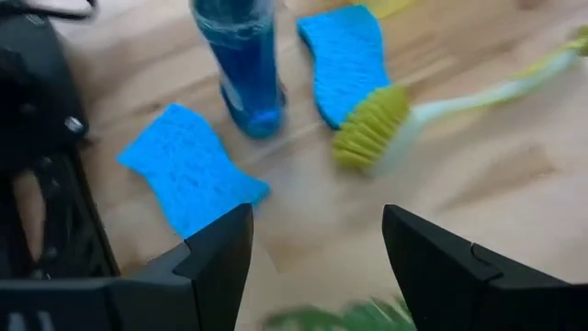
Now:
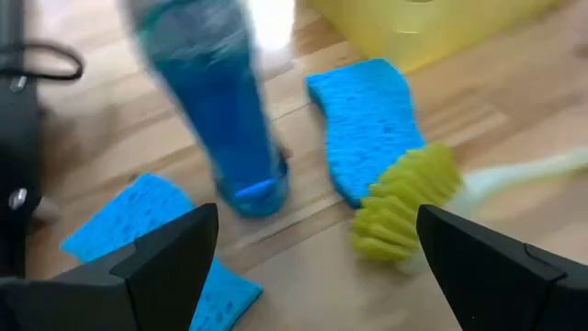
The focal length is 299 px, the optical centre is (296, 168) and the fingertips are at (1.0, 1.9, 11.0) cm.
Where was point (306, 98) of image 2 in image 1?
[297, 38]
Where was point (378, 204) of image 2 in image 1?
[352, 128]
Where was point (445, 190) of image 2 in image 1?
[399, 119]
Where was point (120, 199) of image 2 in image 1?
[155, 125]
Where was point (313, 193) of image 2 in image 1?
[304, 118]
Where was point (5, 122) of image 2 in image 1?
[36, 58]
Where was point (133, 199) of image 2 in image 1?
[165, 125]
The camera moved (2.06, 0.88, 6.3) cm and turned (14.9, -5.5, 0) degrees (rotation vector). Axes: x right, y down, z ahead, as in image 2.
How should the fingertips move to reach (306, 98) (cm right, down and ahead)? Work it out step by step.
Match in image 1: (297, 38)
Lens distortion: small
Without the rotation = (297, 38) rotated by (-14.9, 5.5, 0) degrees = (325, 122)
Shift in y = 122 - 98 = 24 px
Pixels from centre = 122 - 168 = -46 px
Depth = (focal length * move down - pixels from centre * move ahead) / shift = (299 * 0.88 - (-46) * 6.3) / 24 = (263.12 - (-289.8)) / 24 = 552.92 / 24 = 23.0 cm
Right of the camera = (x - centre x) * depth / focal length = (306 - 296) * 23.0 / 299 = 0.8 cm
Down from the camera = (y - centre y) * depth / focal length = (98 - 168) * 23.0 / 299 = -5.4 cm
From the fingertips = (right, down, depth) - fingertips = (0.8, -5.4, 23.0) - (1.0, 1.9, 11.0) = (-0.2, -7.3, 12.0) cm
If I closed now, would that point be between the fingertips? no
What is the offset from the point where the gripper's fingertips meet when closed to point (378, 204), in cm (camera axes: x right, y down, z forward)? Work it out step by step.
Match in image 1: (352, 128)
Lens distortion: small
Without the rotation = (352, 128) rotated by (-14.9, 5.5, 0) degrees = (382, 206)
Shift in x = 382 - 378 = 4 px, too small to triangulate
Depth ~ 16.3 cm
Right of the camera = (x - centre x) * depth / focal length = (378 - 296) * 16.3 / 299 = 4.5 cm
Down from the camera = (y - centre y) * depth / focal length = (204 - 168) * 16.3 / 299 = 2.0 cm
From the fingertips = (right, down, depth) - fingertips = (4.5, 2.0, 16.3) - (1.0, 1.9, 11.0) = (3.5, 0.1, 5.3) cm
If I closed now, would that point be between the fingertips? no
